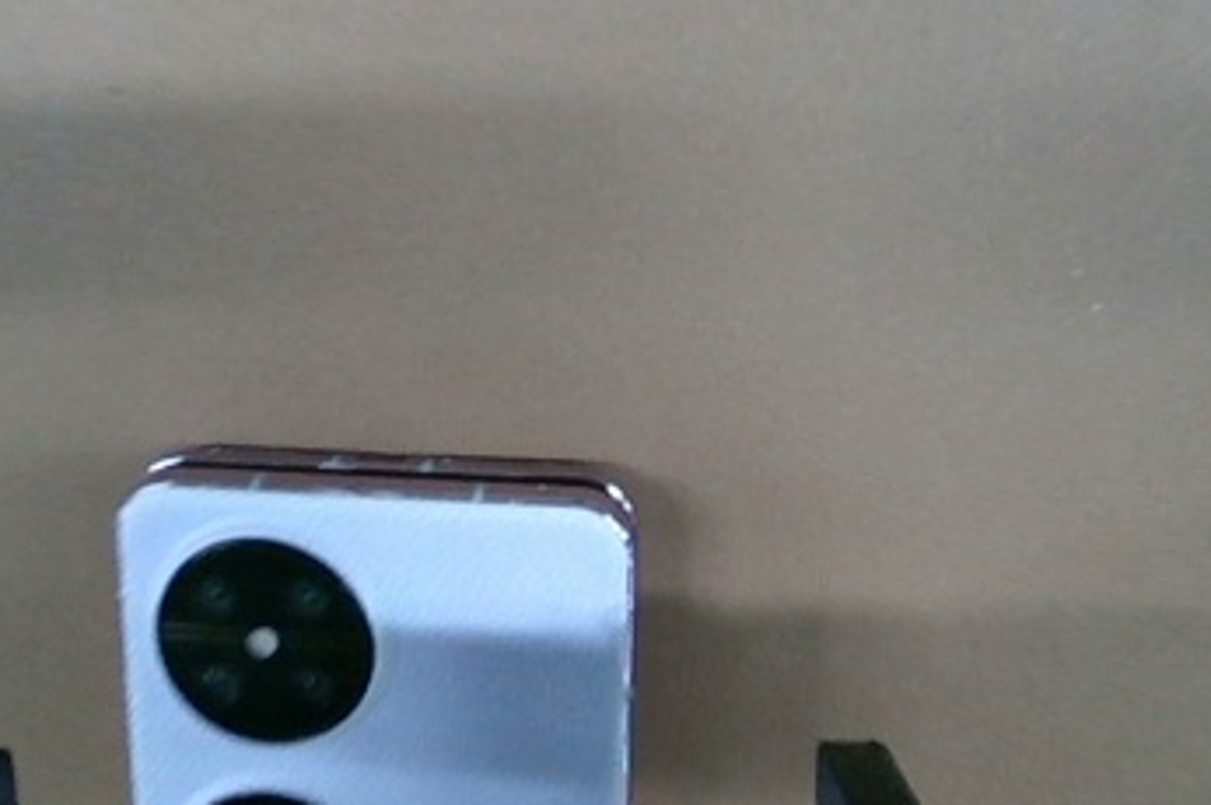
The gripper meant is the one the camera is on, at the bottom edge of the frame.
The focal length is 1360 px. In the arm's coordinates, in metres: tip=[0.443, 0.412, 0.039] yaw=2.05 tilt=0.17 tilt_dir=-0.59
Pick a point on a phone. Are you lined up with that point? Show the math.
Phone: pixel (386, 778)
Spot straight below the gripper: (448, 692)
Gap right in the picture ≈ -0.009 m
Gap up in the picture ≈ -0.013 m
Picture right, in the arm's axes = (cos(yaw), sin(yaw)) = (cos(2.05), sin(2.05)) = (-0.461, 0.887)
Picture up, in the arm's axes = (-sin(yaw), cos(yaw)) = (-0.887, -0.461)
Move = gap right · picture right + gap up · picture up = -0.009 · (-0.461, 0.887) + (-0.013) · (-0.887, -0.461) = (0.016, -0.002) m
Goal = tip + move = (0.443, 0.412) + (0.016, -0.002) = (0.459, 0.410) m
Length of the move = √(0.016² + (-0.002)²) = 0.016 m
Lined up (within 0.02 m)? 0.016 < 0.02, so yes
